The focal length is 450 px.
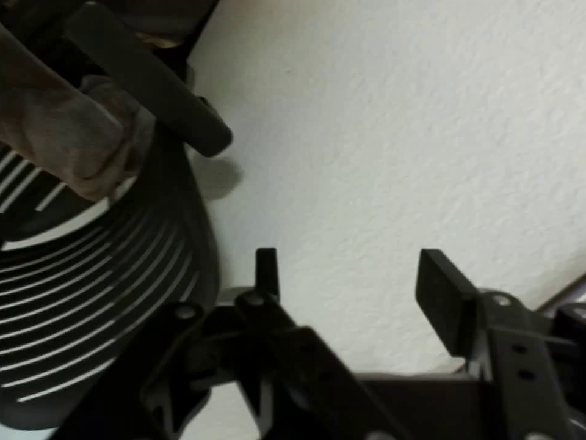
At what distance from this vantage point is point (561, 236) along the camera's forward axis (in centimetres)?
37.2

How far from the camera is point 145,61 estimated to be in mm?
494

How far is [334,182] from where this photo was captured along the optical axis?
0.565 m

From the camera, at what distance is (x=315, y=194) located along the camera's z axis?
587mm

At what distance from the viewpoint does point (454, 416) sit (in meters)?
0.086

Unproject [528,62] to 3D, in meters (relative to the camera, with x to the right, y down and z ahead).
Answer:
(0.212, -0.143, 0.417)

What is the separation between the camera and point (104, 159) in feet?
2.321

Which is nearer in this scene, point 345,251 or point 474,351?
point 474,351

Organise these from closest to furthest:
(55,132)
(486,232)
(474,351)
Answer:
(474,351)
(486,232)
(55,132)

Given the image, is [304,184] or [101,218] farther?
[101,218]

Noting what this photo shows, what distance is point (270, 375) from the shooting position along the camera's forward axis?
9.8 centimetres

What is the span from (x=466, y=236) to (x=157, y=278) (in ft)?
1.387

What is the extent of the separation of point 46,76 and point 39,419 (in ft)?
1.683

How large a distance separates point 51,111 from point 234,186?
29.4 centimetres

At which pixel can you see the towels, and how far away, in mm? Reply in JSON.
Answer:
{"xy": [25, 116], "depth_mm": 664}

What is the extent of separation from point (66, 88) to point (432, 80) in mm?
529

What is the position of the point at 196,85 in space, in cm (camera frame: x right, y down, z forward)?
(-19.6, -27.2, 89.8)

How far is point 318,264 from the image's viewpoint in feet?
1.804
